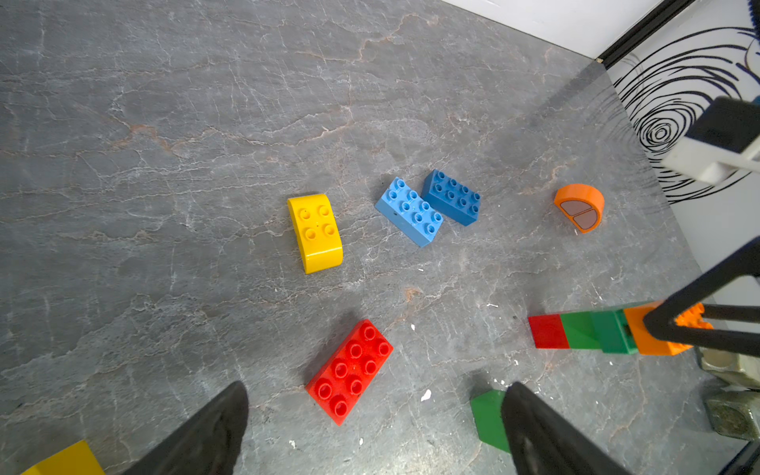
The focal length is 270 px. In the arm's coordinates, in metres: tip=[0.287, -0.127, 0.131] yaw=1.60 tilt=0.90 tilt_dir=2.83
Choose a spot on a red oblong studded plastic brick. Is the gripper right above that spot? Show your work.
Red oblong studded plastic brick: at (349, 370)
Spot straight below the gripper: (317, 369)
Offset right in the picture ≈ 0.022 m
Offset up in the picture ≈ -0.001 m
Picture right, in the arm's axes = (cos(yaw), sin(yaw)) = (cos(1.60), sin(1.60)) = (-0.029, 1.000)
Picture up, in the arm's axes = (-sin(yaw), cos(yaw)) = (-1.000, -0.029)
Move = offset right · picture right + offset up · picture up = 0.022 · (-0.029, 1.000) + (-0.001) · (-1.000, -0.029) = (0.000, 0.022) m
Goal = tip + move = (0.287, -0.127) + (0.000, 0.022) = (0.287, -0.105) m
Distance to move = √(0.000² + 0.022²) = 0.022 m
Lined up (within 0.02 m)? 0.022 ≥ 0.02, so no
